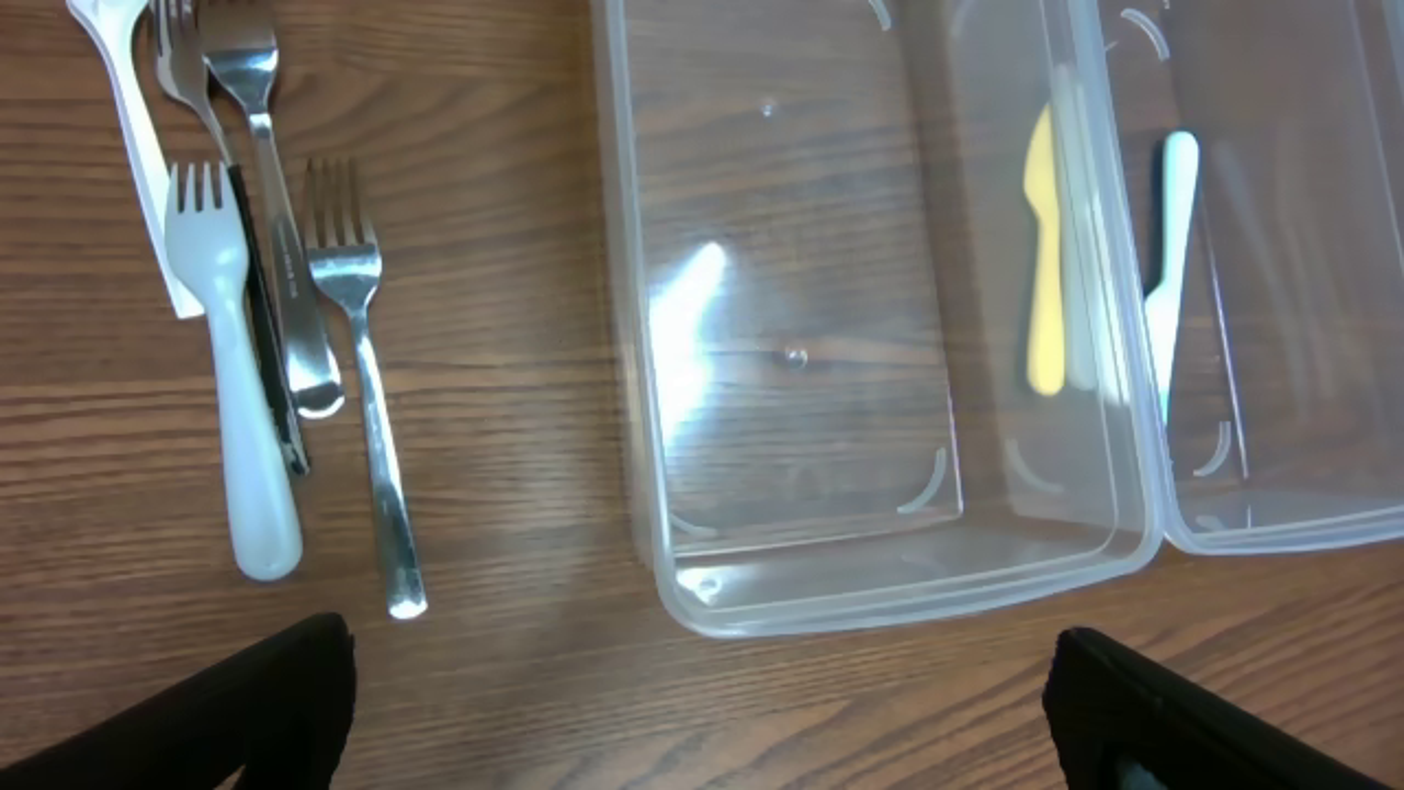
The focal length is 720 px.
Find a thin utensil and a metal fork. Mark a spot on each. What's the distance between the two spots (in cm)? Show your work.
Thin utensil: pixel (207, 249), depth ≈ 25.8 cm
Metal fork: pixel (183, 73), depth ≈ 26.8 cm
Gap across the image ≈ 7.1 cm
Depth gap = 26.8 - 25.8 = 1.0 cm
Distance = √(gap across the image² + depth gap²) = √(7.1² + 1.0²) = 7.2 cm
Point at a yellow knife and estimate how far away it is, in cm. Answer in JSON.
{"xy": [1036, 176], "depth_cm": 37.8}
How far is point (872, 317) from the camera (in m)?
0.34
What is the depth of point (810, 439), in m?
0.33
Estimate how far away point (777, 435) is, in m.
0.32
